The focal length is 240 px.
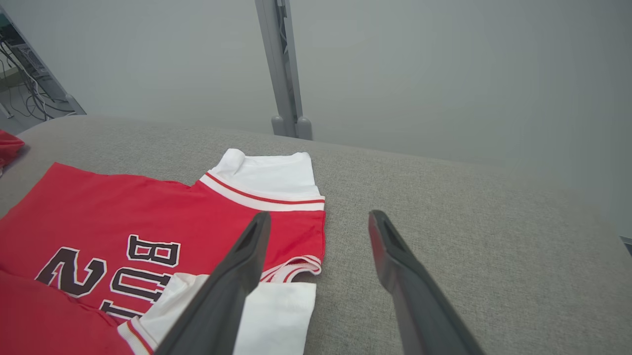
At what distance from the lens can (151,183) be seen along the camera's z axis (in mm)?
293

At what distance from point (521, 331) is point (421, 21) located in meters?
0.47

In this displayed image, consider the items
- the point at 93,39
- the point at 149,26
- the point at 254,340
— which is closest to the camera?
the point at 254,340

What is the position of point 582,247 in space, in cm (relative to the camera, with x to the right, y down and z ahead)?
(26.8, 5.1, 23.3)

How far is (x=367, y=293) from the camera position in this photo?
0.668 feet

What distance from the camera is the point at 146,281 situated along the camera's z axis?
21.2cm

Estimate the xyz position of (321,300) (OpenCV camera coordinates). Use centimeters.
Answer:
(0.4, 8.5, 20.1)

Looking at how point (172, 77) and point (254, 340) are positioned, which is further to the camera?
point (172, 77)

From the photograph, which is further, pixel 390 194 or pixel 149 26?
pixel 149 26

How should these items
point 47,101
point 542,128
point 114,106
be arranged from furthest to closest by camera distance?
point 47,101, point 114,106, point 542,128

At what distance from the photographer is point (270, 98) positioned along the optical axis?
0.63 metres

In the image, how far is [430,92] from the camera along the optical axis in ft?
1.62

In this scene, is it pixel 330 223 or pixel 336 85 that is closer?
pixel 330 223

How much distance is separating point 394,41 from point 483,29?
144 millimetres

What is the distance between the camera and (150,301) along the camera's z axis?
0.662ft

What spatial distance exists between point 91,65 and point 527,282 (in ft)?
3.90

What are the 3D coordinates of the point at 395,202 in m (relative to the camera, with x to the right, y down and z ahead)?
(0.089, 0.007, 0.274)

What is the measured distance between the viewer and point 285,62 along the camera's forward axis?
22.21 inches

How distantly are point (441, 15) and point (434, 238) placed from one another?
1.281 feet

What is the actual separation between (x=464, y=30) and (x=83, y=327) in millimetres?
618

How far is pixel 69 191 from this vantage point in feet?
0.98

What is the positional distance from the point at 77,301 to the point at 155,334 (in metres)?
0.10

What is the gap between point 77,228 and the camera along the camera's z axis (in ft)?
0.86
